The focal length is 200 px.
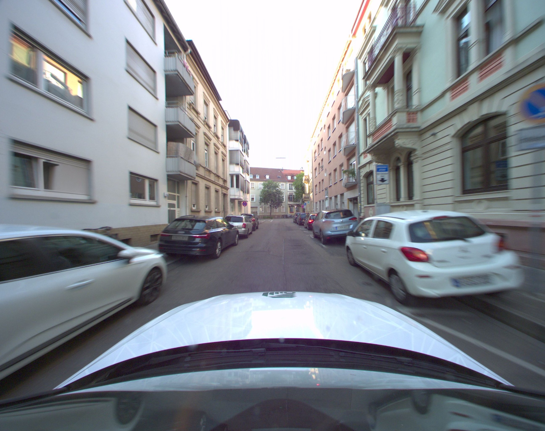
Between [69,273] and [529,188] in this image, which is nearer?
[69,273]

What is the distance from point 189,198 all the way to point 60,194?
7.92 meters

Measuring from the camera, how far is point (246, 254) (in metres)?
7.62

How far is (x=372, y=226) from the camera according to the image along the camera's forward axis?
14.6 feet

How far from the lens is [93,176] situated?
6741 mm

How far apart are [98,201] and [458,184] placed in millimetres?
12096

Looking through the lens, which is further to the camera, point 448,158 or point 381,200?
point 381,200

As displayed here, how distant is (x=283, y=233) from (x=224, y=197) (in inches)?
419

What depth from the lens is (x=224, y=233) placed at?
7.81m

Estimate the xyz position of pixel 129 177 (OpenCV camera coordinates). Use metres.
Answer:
(-6.03, -1.48, 8.40)

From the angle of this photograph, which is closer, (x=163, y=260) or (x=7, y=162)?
(x=163, y=260)

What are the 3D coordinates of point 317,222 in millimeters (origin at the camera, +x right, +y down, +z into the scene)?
(2208, 448, 10863)

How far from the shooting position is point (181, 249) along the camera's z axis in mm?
6319

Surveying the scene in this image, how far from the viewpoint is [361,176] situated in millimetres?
14481

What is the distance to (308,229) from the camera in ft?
59.8

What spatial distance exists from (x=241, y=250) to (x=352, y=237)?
4.71 metres

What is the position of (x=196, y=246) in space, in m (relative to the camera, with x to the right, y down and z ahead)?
(-2.50, 1.00, 6.39)

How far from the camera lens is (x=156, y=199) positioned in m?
10.3

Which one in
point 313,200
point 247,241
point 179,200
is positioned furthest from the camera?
point 313,200

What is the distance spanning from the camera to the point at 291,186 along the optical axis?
228 ft

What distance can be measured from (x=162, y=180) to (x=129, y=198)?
263cm

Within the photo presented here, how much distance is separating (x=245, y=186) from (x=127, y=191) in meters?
21.2

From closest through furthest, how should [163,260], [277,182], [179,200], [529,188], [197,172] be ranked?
[163,260] < [529,188] < [179,200] < [197,172] < [277,182]
